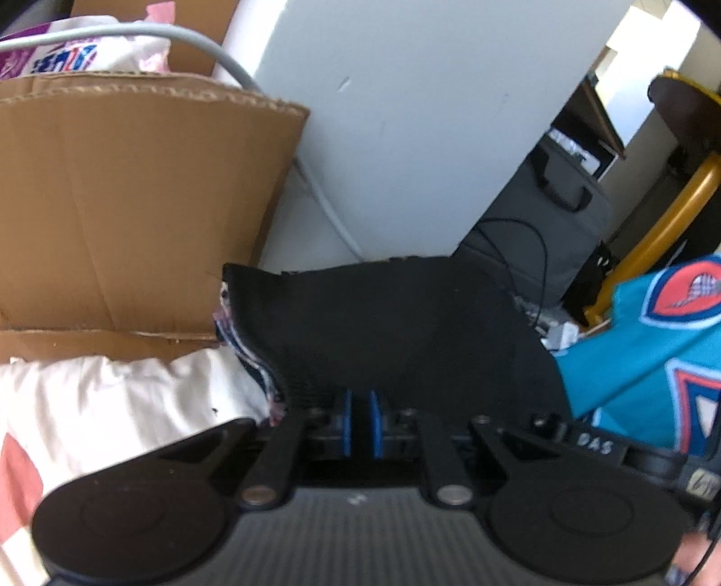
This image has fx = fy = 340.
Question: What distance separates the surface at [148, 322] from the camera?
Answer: It's about 9.4 in away.

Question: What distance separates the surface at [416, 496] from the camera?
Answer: It's about 2.4 in away.

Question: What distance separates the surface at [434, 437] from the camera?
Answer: It's about 3.3 in away.

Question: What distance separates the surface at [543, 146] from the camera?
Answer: It's about 18.1 in away.

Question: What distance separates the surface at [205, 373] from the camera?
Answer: It's about 9.3 in away.

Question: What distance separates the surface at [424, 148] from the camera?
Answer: It's about 9.0 in away.

